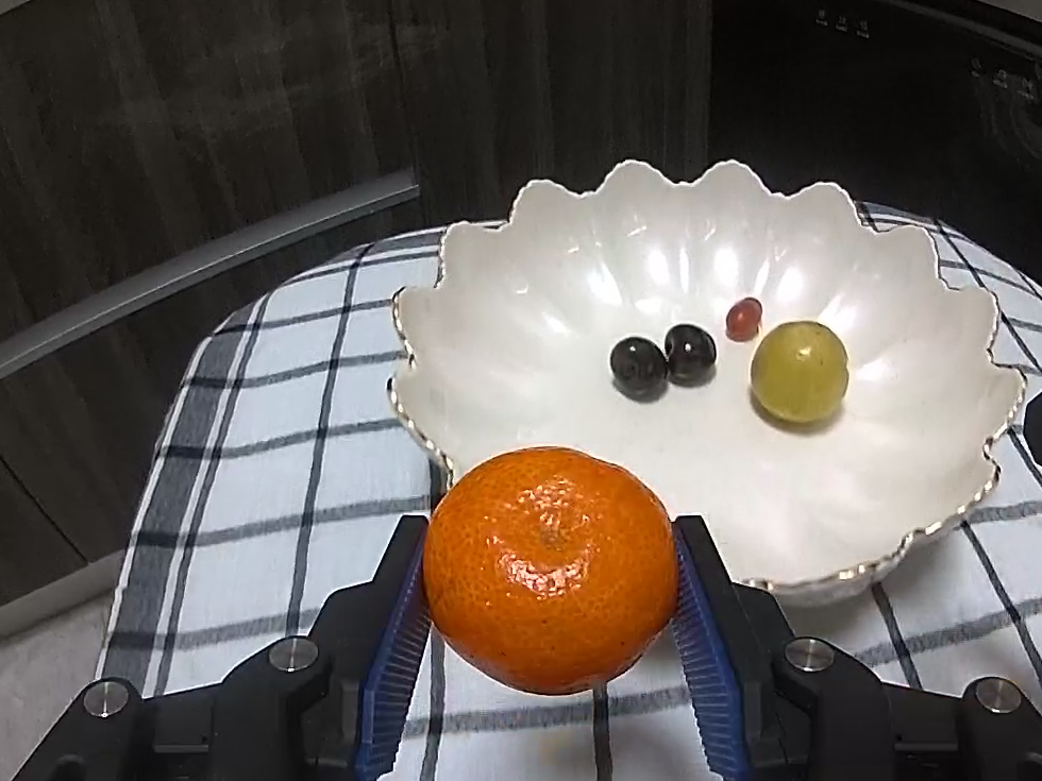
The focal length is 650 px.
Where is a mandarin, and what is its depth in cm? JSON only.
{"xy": [548, 556], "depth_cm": 9.7}
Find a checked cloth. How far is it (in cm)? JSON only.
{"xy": [282, 475], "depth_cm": 30.2}
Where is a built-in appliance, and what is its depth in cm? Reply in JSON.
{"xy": [1021, 105], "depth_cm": 44.2}
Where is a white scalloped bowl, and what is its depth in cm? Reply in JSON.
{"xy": [506, 345], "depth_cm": 34.0}
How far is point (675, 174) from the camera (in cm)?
91.3
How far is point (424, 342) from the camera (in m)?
0.295
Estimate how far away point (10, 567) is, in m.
0.627
